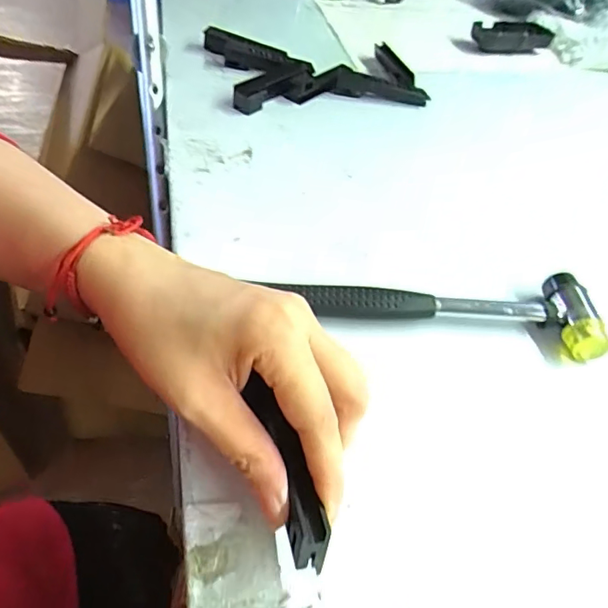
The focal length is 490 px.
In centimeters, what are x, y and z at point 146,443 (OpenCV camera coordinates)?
(-32.0, 28.3, 100.2)

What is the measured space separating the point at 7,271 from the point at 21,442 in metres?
0.88

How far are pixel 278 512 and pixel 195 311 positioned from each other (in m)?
0.09

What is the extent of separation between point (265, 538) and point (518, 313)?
7.77 inches

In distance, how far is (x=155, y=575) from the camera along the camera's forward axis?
44.5 centimetres

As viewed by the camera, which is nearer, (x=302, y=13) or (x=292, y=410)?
(x=292, y=410)

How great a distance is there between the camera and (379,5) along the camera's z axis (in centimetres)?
72.6

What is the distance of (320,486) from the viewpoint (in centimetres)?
19.4

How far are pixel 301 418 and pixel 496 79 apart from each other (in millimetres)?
563

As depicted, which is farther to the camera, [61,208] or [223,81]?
[223,81]

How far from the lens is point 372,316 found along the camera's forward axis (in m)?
0.30

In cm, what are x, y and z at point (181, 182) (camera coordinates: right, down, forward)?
(-9.7, -9.7, 39.2)

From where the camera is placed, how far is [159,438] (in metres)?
1.00

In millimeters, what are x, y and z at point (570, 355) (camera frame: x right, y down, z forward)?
(163, 31, 303)

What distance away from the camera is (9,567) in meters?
0.36

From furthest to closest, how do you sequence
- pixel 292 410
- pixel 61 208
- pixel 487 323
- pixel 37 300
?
pixel 37 300 > pixel 487 323 > pixel 61 208 > pixel 292 410

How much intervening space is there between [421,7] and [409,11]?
19 mm

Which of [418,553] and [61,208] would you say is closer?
[61,208]

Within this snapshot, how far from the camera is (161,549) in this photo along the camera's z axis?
45.9 centimetres

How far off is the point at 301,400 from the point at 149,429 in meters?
0.89

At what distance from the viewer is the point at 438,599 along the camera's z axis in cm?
29.6

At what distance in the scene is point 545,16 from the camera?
0.69m

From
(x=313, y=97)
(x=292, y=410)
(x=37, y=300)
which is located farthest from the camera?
(x=37, y=300)
